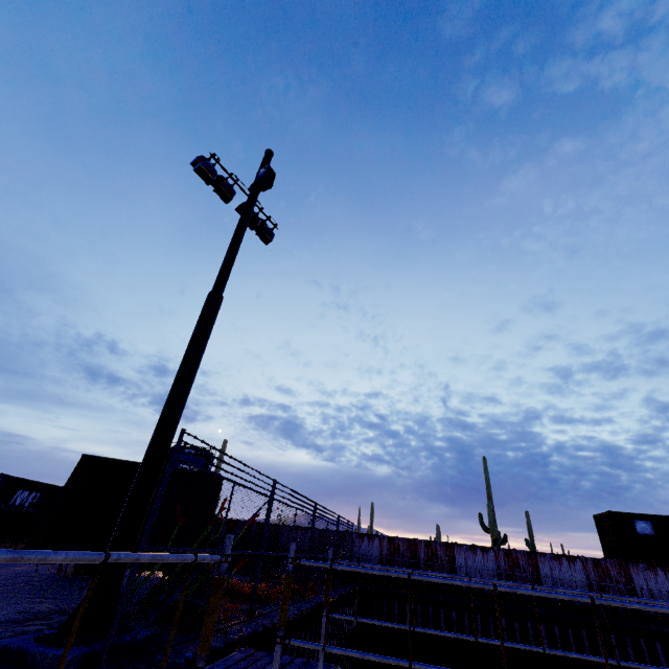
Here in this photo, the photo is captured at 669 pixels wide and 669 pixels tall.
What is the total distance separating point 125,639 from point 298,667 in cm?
223

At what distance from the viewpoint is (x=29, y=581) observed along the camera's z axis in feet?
25.7

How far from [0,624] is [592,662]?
19.1 m

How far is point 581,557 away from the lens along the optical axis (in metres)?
16.7

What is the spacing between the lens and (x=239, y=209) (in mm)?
10531

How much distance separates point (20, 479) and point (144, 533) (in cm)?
1497

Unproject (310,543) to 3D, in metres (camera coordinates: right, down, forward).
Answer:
(-0.76, 6.76, 10.84)

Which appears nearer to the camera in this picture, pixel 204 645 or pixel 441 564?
pixel 204 645

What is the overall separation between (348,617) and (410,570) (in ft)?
2.76

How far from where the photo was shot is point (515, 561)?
56.2 feet

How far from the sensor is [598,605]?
1566 cm

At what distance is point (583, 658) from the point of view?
317 cm

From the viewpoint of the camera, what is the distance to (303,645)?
2.49 m

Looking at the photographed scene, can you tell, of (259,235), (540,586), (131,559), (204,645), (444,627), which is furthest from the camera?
(444,627)

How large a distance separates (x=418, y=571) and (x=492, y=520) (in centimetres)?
2886

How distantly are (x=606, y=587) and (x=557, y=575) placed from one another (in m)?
2.04

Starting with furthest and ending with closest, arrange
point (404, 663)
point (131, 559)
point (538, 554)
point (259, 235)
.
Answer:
point (538, 554) > point (259, 235) > point (404, 663) > point (131, 559)

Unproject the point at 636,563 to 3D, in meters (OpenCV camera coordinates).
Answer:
(14.58, 11.09, 16.17)

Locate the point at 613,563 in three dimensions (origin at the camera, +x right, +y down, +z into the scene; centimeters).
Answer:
(1360, 1120, 1633)

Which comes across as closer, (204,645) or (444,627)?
(204,645)

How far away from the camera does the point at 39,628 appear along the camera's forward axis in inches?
174

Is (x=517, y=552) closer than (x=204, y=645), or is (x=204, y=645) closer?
(x=204, y=645)

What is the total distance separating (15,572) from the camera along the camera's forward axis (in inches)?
338
